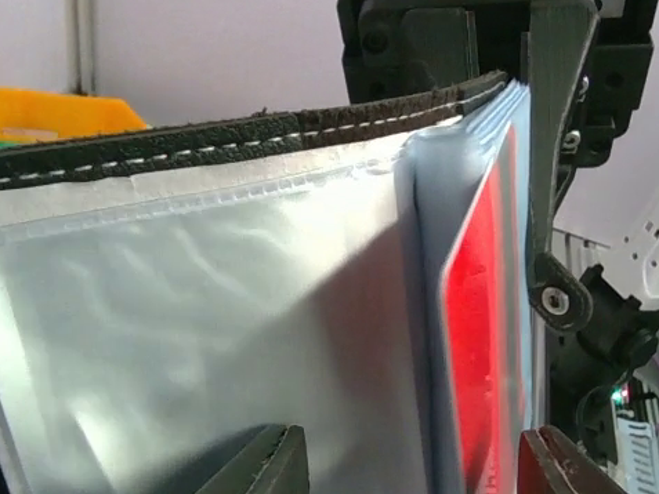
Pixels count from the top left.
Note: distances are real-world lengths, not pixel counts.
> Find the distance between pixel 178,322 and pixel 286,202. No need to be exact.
2cm
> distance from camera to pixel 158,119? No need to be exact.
97cm
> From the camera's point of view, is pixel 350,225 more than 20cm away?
no
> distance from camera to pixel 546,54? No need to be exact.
16cm
